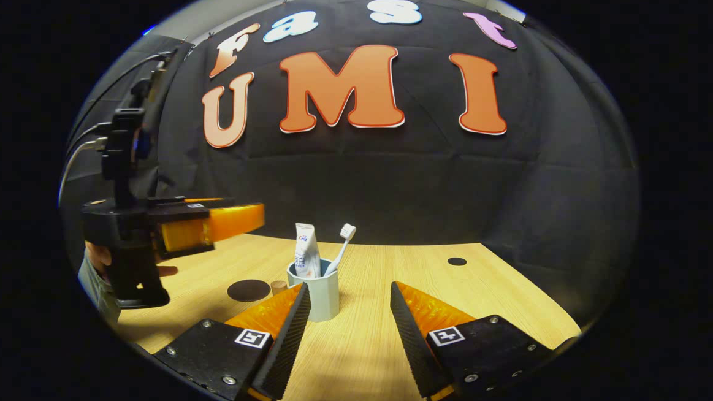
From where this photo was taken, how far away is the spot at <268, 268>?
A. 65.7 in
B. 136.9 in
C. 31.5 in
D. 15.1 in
D
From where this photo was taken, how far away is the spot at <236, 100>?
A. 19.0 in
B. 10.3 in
A
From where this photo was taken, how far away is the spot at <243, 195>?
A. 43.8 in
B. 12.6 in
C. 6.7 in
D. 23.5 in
D
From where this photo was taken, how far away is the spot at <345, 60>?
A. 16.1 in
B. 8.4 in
A
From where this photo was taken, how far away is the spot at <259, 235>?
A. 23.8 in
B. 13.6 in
A
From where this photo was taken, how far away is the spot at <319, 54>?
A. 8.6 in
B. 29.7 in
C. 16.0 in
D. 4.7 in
C
